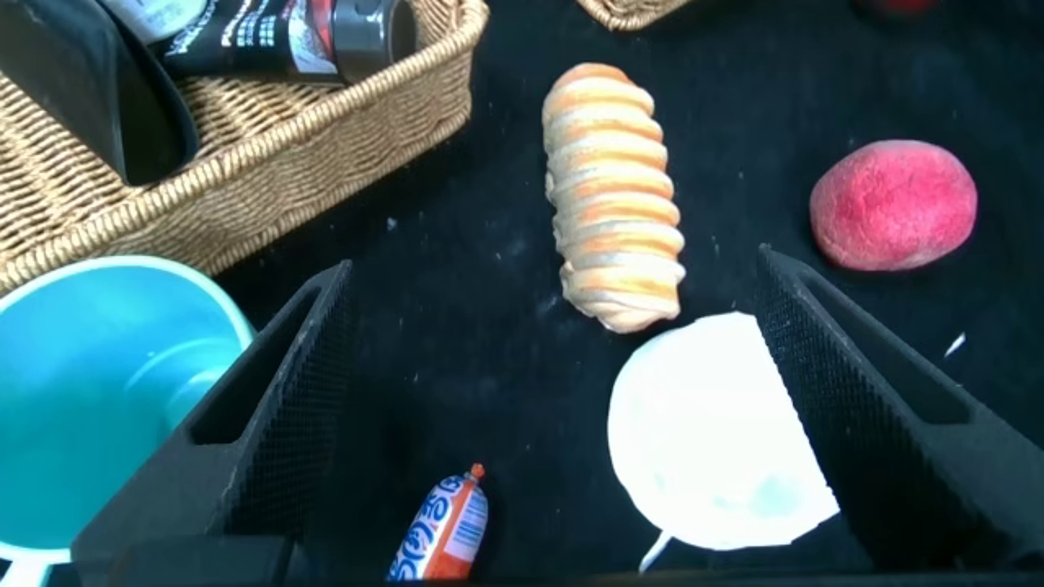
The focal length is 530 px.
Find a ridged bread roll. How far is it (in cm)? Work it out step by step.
Position in the image: (610, 188)
Edges: (555, 206), (673, 187)
Span in pixels = √((673 - 555)² + (206 - 187)²) = 120 px
Physical span ≈ 5.8 cm
Depth = focal length · physical span / span in pixels = 530 · 5.8 / 120 = 25.6 cm
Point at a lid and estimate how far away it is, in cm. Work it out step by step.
Position in the image: (376, 23)
Edges: (333, 41), (416, 41)
Span in pixels = 416 - 333 = 83 px
Physical span ≈ 4.1 cm
Depth = focal length · physical span / span in pixels = 530 · 4.1 / 83 = 26.2 cm
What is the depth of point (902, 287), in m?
0.299
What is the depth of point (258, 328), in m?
0.242
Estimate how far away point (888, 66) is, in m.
0.360
